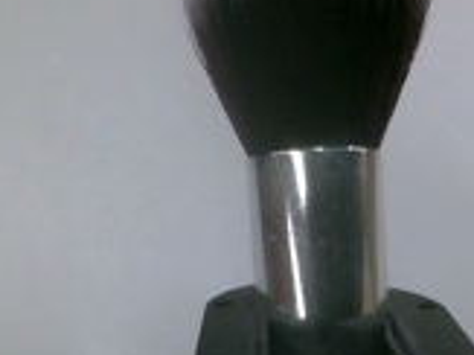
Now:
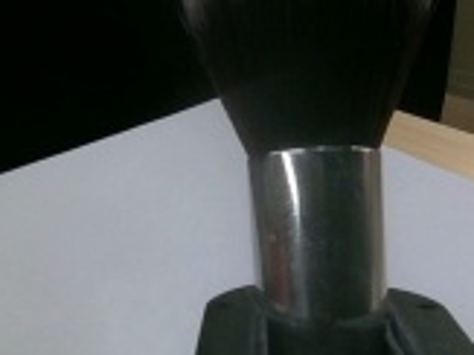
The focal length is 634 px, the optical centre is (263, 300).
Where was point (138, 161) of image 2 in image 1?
out of view
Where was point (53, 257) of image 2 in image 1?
[25, 32]
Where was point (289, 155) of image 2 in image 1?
moved
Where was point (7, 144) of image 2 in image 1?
out of view
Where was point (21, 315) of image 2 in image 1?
out of view
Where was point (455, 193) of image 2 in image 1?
out of view
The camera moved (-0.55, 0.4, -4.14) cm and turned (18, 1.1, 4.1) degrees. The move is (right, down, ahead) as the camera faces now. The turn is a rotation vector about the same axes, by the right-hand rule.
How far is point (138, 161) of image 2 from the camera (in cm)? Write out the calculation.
Match in image 1: out of view, so can't triangulate
Depth: about 48.9 cm
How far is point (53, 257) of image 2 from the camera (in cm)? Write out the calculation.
Match in image 1: (25, 32)
Lens distortion: small
Corrected for the turn = (25, 32) rotated by (-18, -1.1, -4.1) degrees = (18, 261)
Parallax in x = 18 - 53 = -35 px
Pixels from centre = 18 - 263 = -245 px
Depth = (focal length * move right - pixels from centre * move ahead) / parallax = (634 * (-0.55) - (-245) * (-4.14)) / (-35) = (-348.7 - 1014.3) / (-35) = -1363 / (-35) = 38.9 cm
